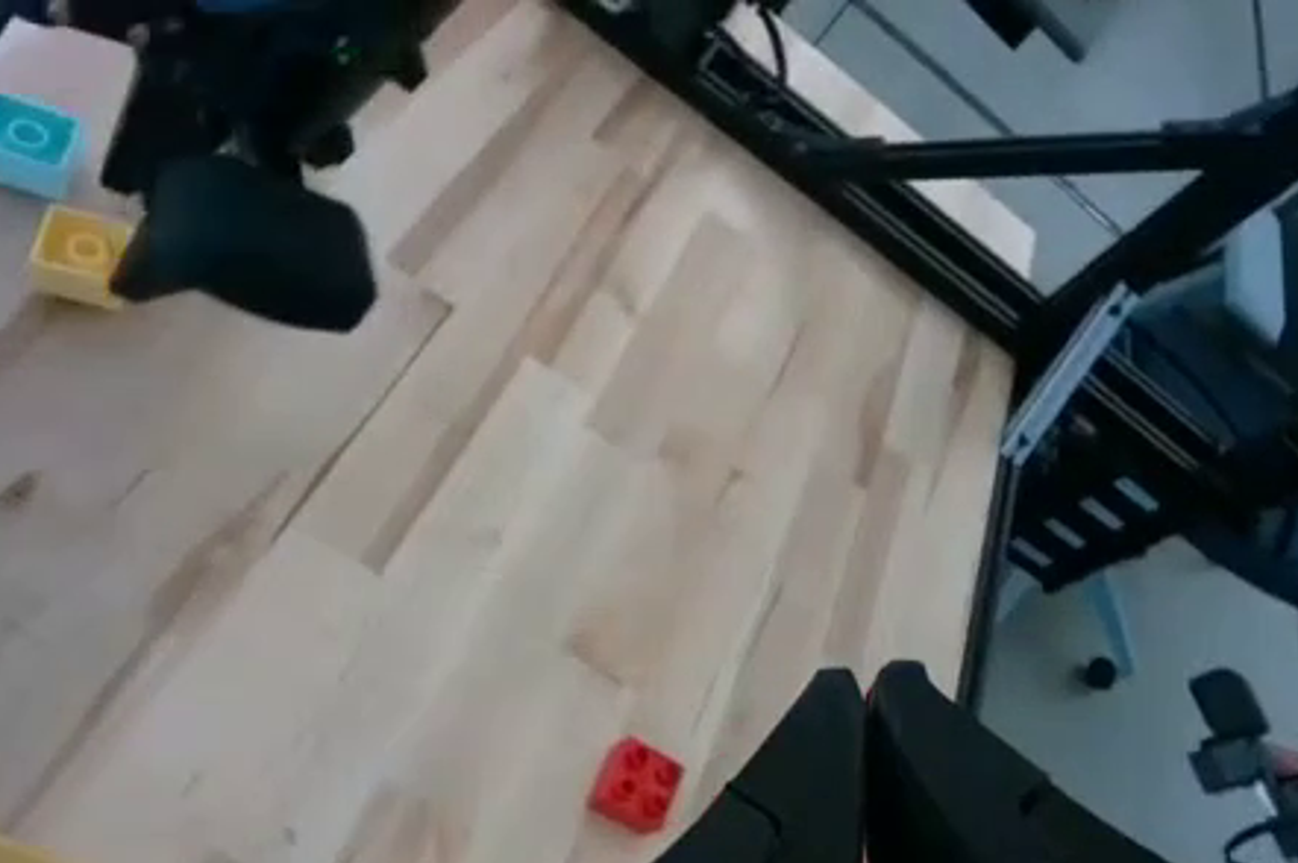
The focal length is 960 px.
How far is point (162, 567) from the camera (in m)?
0.376
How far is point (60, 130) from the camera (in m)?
0.408
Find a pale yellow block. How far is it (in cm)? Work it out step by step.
Location: (77, 248)
Opposite edges: (73, 297), (93, 214)
Span in the image = √((93 − 73)² + (297 − 214)²) = 85 px
Real span ≈ 3.7 cm
Distance = focal length × real span ÷ span in the image = 960 × 3.7 ÷ 85 = 41.8 cm
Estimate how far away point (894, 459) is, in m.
0.640
